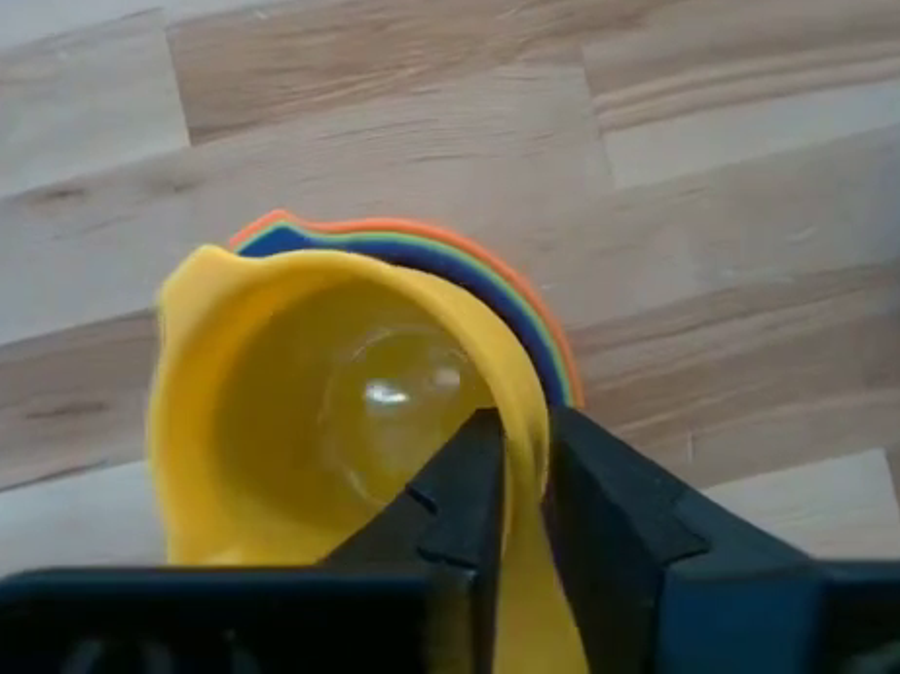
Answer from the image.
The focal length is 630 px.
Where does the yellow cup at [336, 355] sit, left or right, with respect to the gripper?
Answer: From what I can see, left.
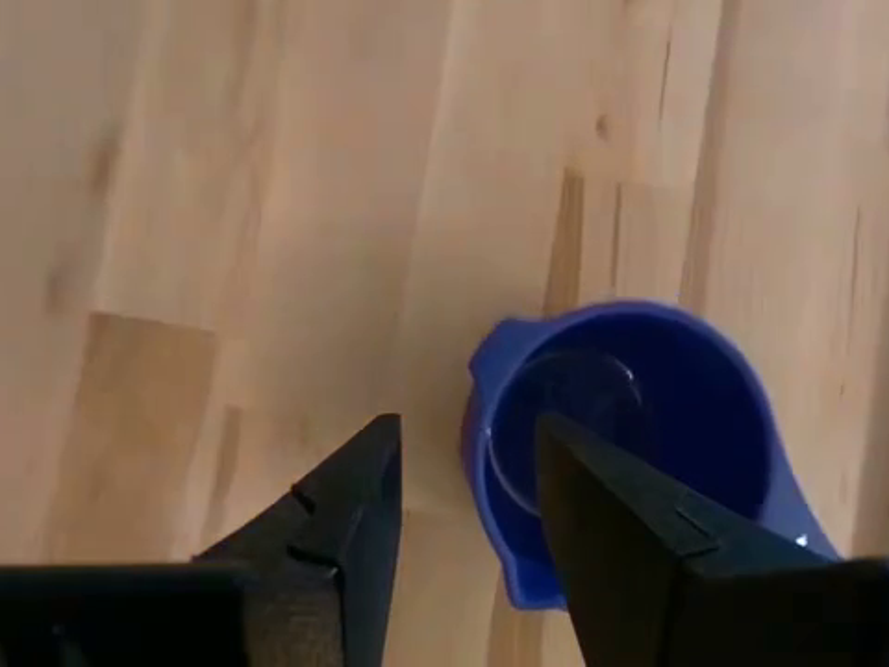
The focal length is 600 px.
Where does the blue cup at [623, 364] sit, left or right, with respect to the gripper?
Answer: From what I can see, right.
